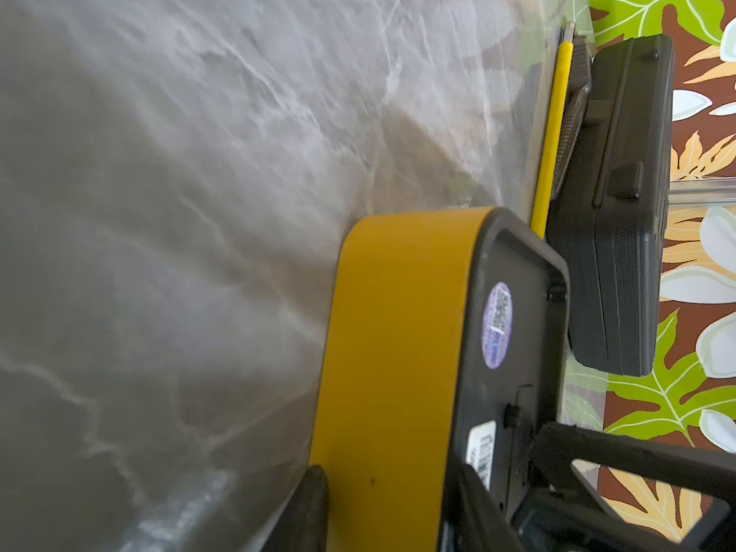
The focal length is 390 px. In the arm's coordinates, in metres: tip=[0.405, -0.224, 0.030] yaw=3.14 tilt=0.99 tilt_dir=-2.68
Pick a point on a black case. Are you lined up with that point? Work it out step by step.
Black case: pixel (606, 223)
Going straight down, the gripper lands at: (321, 459)
Error right in the image ≈ 0.212 m
Error up in the image ≈ 0.065 m
Image right, in the arm's axes = (cos(yaw), sin(yaw)) = (cos(3.14), sin(3.14)) = (-1.000, 0.002)
Image up, in the arm's axes = (-sin(yaw), cos(yaw)) = (-0.002, -1.000)
Move = error right × image right + error up × image up = 0.212 × (-1.000, 0.002) + 0.065 × (-0.002, -1.000) = (-0.212, -0.065) m
New position = tip + move = (0.405, -0.224) + (-0.212, -0.065) = (0.193, -0.289) m
Length of the move = √((-0.212)² + (-0.065)²) = 0.222 m
Lined up (within 0.02 m)? 0.222 ≥ 0.02, so no
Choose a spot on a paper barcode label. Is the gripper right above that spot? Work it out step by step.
Paper barcode label: pixel (483, 442)
Going straight down, the gripper lands at: (321, 459)
Error right in the image ≈ 0.027 m
Error up in the image ≈ 0.005 m
Image right, in the arm's axes = (cos(yaw), sin(yaw)) = (cos(3.14), sin(3.14)) = (-1.000, 0.002)
Image up, in the arm's axes = (-sin(yaw), cos(yaw)) = (-0.002, -1.000)
Move = error right × image right + error up × image up = 0.027 × (-1.000, 0.002) + 0.005 × (-0.002, -1.000) = (-0.027, -0.005) m
New position = tip + move = (0.405, -0.224) + (-0.027, -0.005) = (0.378, -0.229) m
Length of the move = √((-0.027)² + (-0.005)²) = 0.027 m
Lined up (within 0.02 m)? 0.027 ≥ 0.02, so no
